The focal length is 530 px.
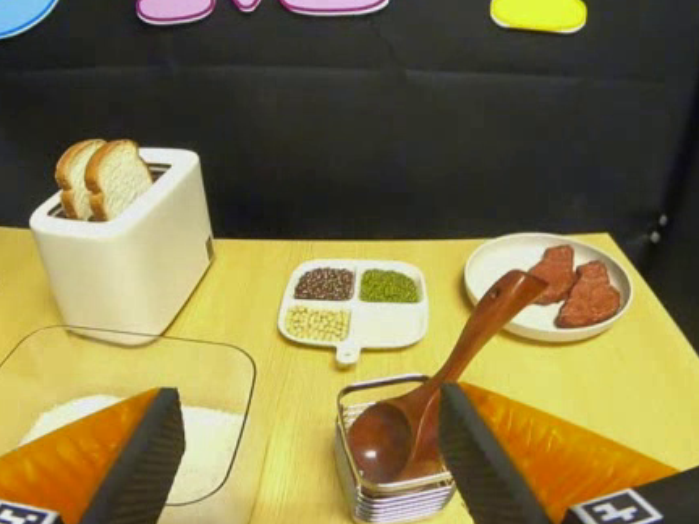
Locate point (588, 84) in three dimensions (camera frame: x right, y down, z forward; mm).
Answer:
(380, -292, 701)

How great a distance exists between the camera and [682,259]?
0.834 m

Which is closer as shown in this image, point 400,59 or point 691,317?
point 400,59

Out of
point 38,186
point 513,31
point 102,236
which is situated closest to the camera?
point 102,236

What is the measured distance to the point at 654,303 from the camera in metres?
0.534

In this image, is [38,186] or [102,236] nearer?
[102,236]

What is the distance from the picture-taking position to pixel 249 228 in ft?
2.600

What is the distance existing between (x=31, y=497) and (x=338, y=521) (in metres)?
0.311

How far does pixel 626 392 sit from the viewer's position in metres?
0.432

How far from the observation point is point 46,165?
27.51 inches

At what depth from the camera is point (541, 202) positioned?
0.814 meters

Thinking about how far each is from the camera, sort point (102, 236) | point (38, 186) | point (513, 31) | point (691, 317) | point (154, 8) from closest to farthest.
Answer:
1. point (102, 236)
2. point (154, 8)
3. point (513, 31)
4. point (38, 186)
5. point (691, 317)

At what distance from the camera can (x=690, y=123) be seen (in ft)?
2.487

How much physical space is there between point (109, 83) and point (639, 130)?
0.853 m

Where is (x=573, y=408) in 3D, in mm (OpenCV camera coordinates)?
(202, 159, 424)

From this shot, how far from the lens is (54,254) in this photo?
441 mm

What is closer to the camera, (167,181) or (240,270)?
(167,181)

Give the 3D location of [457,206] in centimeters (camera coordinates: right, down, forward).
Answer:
(17.0, -9.5, 80.0)

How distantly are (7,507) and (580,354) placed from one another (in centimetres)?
51.0

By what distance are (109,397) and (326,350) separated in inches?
8.51

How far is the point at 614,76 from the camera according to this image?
0.696 metres

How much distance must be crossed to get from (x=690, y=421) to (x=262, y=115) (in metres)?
0.675

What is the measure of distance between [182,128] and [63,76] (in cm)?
20.3
